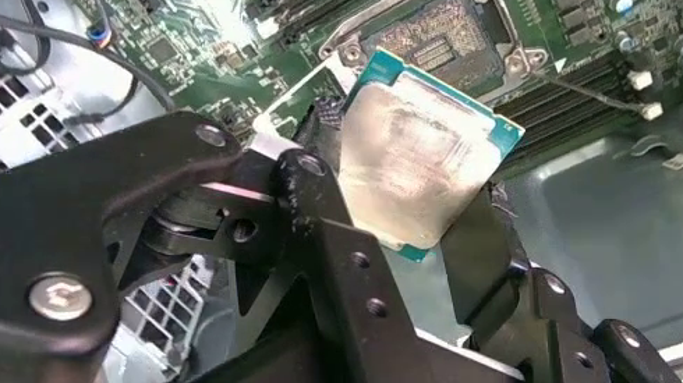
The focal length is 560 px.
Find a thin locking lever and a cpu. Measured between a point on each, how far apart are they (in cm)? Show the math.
Thin locking lever: pixel (601, 98), depth ≈ 29.5 cm
Cpu: pixel (424, 166), depth ≈ 14.6 cm
Gap in the image plane ≈ 12.0 cm
Depth gap = 29.5 - 14.6 = 14.9 cm
Distance = √(gap in the image plane² + depth gap²) = √(12.0² + 14.9²) = 19.1 cm
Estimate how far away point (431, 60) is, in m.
0.286
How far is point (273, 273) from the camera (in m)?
0.102
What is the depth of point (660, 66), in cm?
28.8
